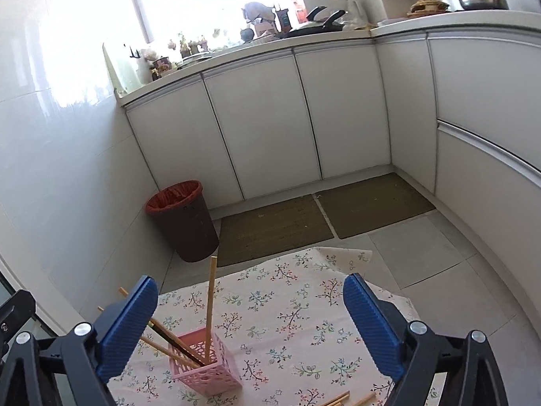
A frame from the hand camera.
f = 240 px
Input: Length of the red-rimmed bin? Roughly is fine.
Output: 37 centimeters
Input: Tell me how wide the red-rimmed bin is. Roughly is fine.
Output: 23 centimeters
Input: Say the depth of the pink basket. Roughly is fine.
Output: 29 centimeters
